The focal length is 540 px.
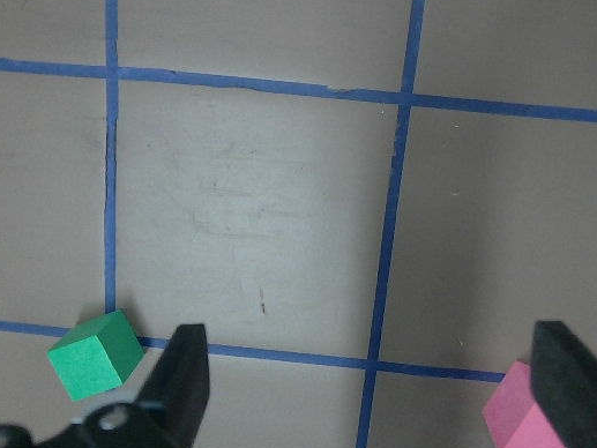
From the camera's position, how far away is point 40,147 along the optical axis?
0.463 meters

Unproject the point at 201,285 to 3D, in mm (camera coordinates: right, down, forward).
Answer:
(-85, 54, 483)

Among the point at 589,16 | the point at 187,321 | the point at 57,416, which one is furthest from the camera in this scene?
the point at 57,416

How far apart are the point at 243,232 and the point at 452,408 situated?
0.249 meters

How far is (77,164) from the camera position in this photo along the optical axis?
46.4cm

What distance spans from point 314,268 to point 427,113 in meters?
0.161

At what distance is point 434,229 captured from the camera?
0.449 meters

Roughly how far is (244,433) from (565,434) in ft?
1.441

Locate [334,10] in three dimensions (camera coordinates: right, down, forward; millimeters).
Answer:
(28, -165, 410)

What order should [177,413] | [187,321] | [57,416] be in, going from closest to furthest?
[177,413] < [187,321] < [57,416]

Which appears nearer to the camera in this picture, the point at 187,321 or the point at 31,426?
the point at 187,321

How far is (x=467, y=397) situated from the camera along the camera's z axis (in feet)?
1.604

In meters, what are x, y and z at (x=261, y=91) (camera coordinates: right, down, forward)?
(-0.030, -0.106, 0.433)

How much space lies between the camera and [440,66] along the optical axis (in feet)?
1.357

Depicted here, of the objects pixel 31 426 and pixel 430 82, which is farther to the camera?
pixel 31 426

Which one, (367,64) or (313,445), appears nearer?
(367,64)

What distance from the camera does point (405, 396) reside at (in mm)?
494

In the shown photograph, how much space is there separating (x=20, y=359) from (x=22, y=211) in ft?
0.471

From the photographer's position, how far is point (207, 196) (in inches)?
18.13

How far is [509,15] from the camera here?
0.399 meters

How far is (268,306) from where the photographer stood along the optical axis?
0.483 m

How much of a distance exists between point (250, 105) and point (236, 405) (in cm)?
27.6

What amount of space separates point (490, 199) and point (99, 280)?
0.345 m
